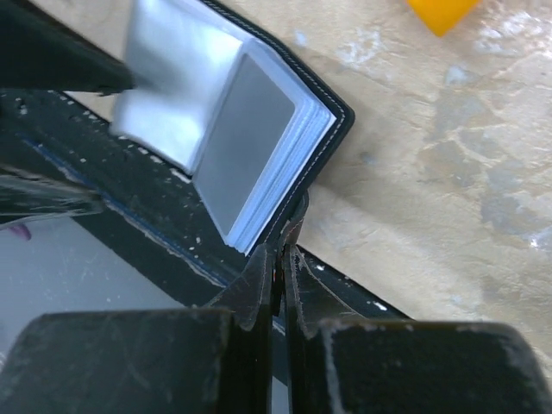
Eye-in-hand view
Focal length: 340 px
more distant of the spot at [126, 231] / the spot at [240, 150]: the spot at [126, 231]
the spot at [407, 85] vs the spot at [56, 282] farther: the spot at [56, 282]
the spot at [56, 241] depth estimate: 341 mm
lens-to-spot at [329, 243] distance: 206 mm
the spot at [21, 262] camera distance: 396 mm
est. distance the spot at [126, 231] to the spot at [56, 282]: 165 mm
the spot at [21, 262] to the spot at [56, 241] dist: 99 mm
